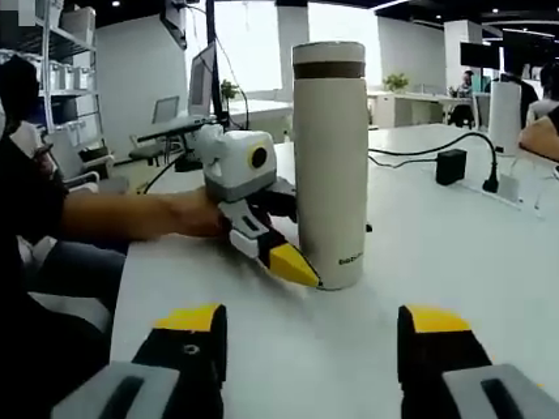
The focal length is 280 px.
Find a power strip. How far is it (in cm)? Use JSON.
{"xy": [506, 201], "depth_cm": 39.3}
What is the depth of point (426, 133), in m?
0.954
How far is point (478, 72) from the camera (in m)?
3.338
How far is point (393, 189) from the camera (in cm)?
48.0
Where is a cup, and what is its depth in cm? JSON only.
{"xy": [329, 162], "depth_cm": 21.4}
